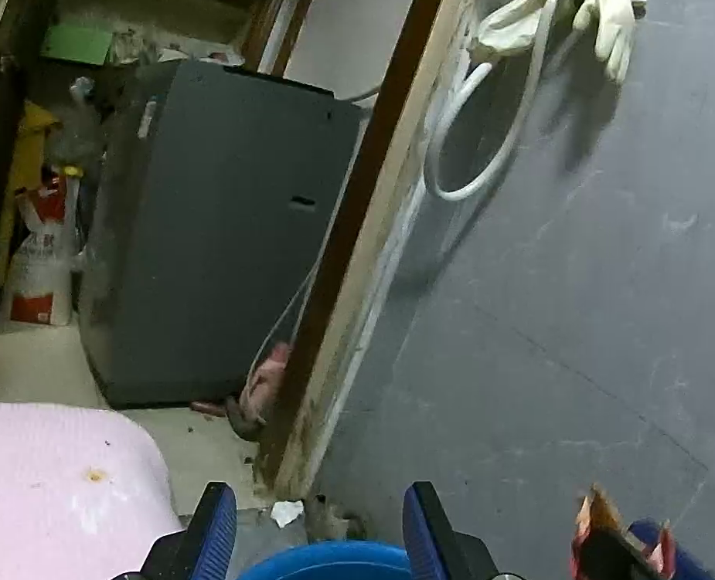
In terms of depth, which comes first from the camera: the hose at (540, 46) or the grey appliance at (221, 224)?
Answer: the hose
In terms of depth, which comes first from the camera: the spot at (313, 383) or the spot at (250, 255)?
Answer: the spot at (313, 383)
In terms of depth, which comes first from the camera: the spot at (241, 557) or the spot at (690, 253)?
Answer: the spot at (690, 253)
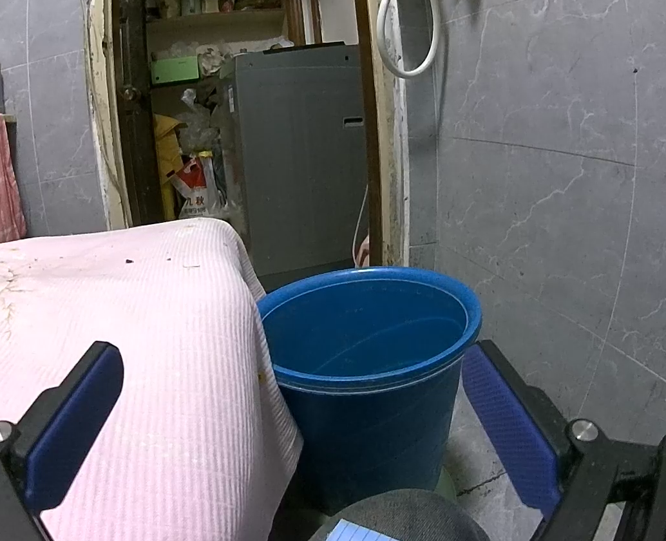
In terms of depth, which comes first from the camera: the spot at (258, 150) or the spot at (427, 302)?
Answer: the spot at (427, 302)
In terms of depth, which comes first from the camera: the spot at (100, 508) or the spot at (581, 28)?
Answer: the spot at (100, 508)
In terms of depth, which comes first from the camera: the blue bucket at (370, 332) or the spot at (26, 435)?
Answer: the spot at (26, 435)
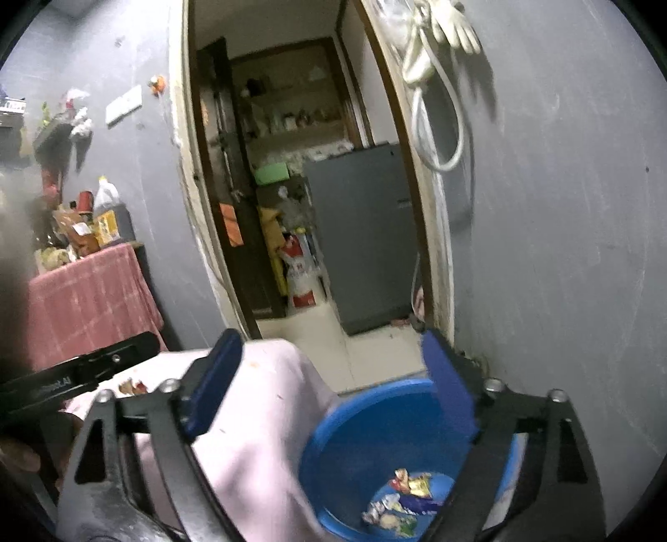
In terms of depth, which comes first from the camera: the grey fridge at (363, 234) or the bucket at (367, 417)?
Answer: the bucket
In terms of depth, which comes first from the camera: the spot at (292, 284) or the spot at (137, 131)?
Answer: the spot at (137, 131)
In terms of depth, which comes first from the camera: the spot at (424, 157) or the spot at (363, 62)?
Answer: the spot at (424, 157)
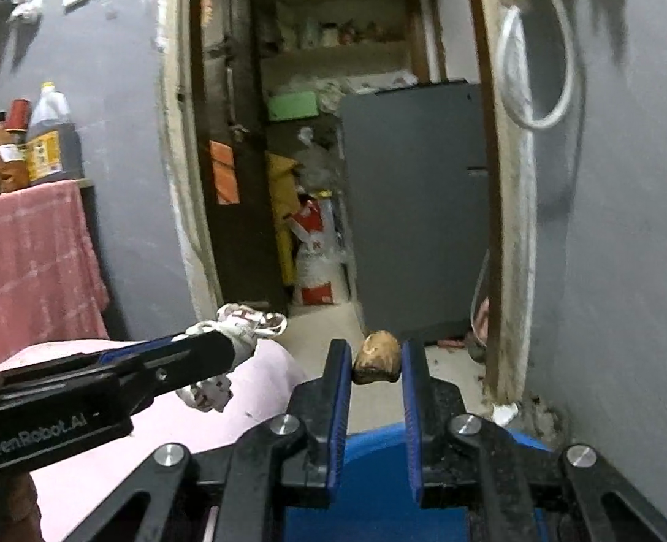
In terms of depth, which comes first from the camera: the spot at (69, 127) or the spot at (256, 222)?
Answer: the spot at (69, 127)
In terms of depth, which comes first from the camera: the wrapper at (243, 329) or the spot at (382, 182)?
Answer: the wrapper at (243, 329)
In terms of depth, which comes first from the camera: the spot at (453, 206) or the spot at (523, 47)?
Answer: the spot at (523, 47)
